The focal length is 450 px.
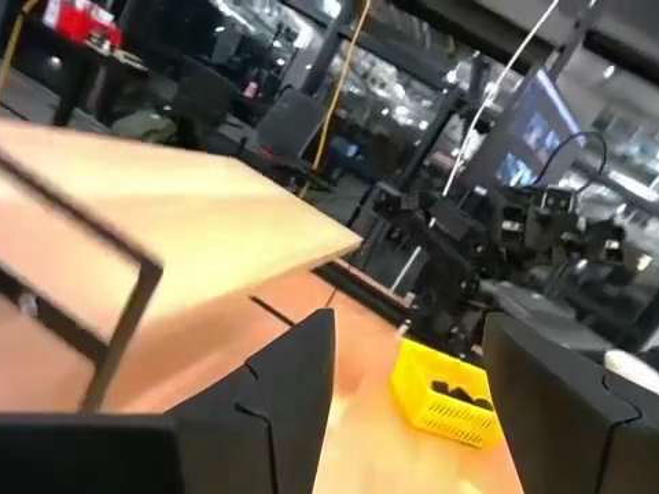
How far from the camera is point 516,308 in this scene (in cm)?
105.9

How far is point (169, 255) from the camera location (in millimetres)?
265

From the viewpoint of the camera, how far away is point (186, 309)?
0.726 feet

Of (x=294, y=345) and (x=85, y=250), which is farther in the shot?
(x=85, y=250)

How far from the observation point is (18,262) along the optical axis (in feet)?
0.641

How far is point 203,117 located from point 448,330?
1737mm

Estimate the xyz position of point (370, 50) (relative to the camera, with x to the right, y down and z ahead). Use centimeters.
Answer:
(28.0, -133.7, 300.7)

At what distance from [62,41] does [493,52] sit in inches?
92.91

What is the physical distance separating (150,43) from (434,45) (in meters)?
1.976

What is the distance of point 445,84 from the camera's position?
2911 millimetres

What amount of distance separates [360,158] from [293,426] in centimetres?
310.5

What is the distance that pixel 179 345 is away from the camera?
1.449 ft

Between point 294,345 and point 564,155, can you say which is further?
point 564,155

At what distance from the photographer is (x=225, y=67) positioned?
10.365 ft

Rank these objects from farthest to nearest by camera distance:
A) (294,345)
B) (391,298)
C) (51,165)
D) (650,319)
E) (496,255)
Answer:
(650,319), (391,298), (496,255), (51,165), (294,345)

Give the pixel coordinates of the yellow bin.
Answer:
(448,391)

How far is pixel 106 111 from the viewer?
2883 mm

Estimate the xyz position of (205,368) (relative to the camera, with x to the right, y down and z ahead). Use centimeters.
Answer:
(-11.7, 11.5, 43.0)
